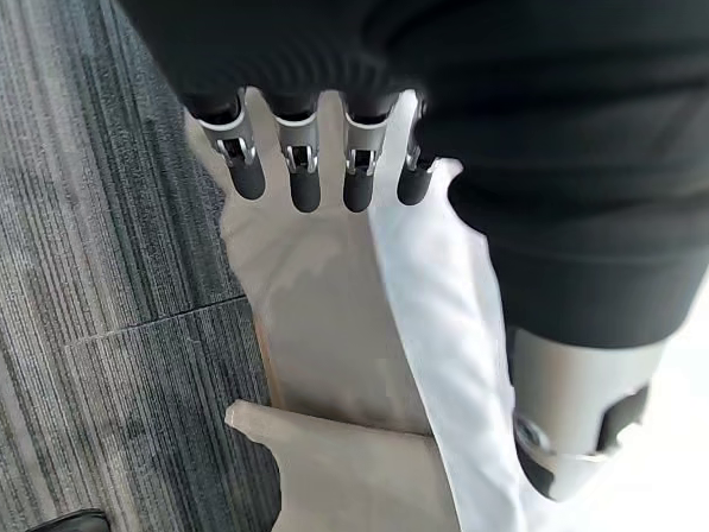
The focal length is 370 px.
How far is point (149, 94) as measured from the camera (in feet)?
2.294

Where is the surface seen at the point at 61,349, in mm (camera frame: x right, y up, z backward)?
(-476, -137, -601)

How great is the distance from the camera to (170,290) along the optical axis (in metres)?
0.687

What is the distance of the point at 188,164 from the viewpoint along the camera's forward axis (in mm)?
722

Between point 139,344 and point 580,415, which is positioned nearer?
point 580,415

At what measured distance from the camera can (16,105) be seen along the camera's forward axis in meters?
0.601

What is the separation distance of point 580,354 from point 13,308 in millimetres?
765

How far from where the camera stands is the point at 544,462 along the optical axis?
0.078m

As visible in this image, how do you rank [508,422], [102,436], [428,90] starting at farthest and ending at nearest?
[102,436], [508,422], [428,90]

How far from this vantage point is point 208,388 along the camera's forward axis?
70.6 centimetres

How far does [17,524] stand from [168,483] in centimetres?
21.8

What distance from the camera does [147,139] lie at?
2.271ft

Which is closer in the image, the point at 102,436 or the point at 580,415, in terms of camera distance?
the point at 580,415

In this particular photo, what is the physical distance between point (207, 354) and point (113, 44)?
0.577 meters

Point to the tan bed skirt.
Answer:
(325, 334)

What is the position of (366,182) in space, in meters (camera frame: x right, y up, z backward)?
(0.005, 0.036, -0.162)

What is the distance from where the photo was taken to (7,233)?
57.8 centimetres

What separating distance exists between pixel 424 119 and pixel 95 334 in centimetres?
73.1
